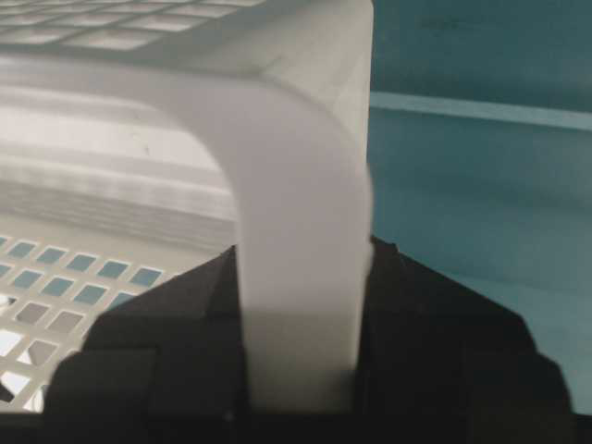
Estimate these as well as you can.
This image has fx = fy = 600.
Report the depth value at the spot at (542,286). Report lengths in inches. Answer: 19.6 in
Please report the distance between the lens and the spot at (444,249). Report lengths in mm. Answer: 507 mm
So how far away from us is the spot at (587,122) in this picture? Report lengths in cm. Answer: 42.3 cm
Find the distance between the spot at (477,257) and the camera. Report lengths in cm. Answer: 50.2 cm
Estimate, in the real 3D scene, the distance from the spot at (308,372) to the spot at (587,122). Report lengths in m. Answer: 0.400 m
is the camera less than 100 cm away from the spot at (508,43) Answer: yes
